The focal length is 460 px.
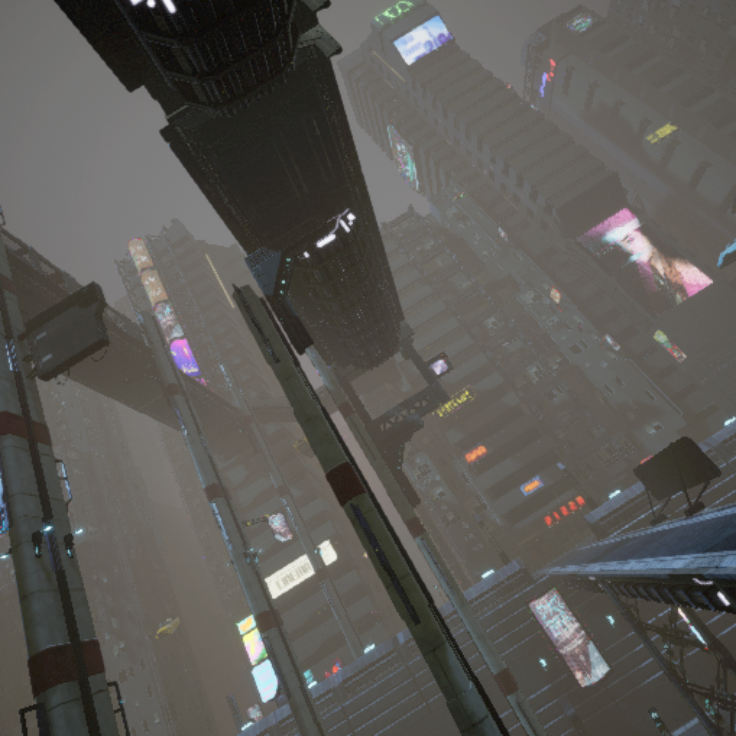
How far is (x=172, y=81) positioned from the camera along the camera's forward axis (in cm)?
1258

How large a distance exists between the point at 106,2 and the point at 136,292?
71.3 metres

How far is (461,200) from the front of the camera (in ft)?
225

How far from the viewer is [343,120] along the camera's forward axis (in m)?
17.5

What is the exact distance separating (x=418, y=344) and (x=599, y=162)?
110 feet

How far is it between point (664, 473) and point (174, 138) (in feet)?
86.5

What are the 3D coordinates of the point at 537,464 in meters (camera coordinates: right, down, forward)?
(18.05, 10.39, 48.90)

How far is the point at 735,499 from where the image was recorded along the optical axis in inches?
1389

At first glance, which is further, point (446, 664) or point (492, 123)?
point (492, 123)

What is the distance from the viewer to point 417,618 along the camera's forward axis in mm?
11530

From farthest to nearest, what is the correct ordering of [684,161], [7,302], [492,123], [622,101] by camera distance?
[622,101] > [684,161] > [492,123] > [7,302]

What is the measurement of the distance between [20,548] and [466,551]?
41.7 metres

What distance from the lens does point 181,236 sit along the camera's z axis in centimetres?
7686

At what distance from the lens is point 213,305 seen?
70.7 meters

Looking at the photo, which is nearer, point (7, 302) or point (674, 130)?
point (7, 302)

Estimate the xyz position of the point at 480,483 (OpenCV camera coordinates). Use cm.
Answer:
(1208, 1244, 4901)

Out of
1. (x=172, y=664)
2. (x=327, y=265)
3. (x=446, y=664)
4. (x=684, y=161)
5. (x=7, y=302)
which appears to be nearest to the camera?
(x=446, y=664)

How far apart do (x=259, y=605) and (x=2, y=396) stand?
18.0 metres

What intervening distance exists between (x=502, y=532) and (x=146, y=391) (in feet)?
127

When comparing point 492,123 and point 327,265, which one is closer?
point 327,265

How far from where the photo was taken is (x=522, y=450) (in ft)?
162

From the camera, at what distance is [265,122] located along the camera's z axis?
15.3 meters

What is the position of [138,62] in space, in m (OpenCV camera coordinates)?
(-5.88, -7.78, 12.17)
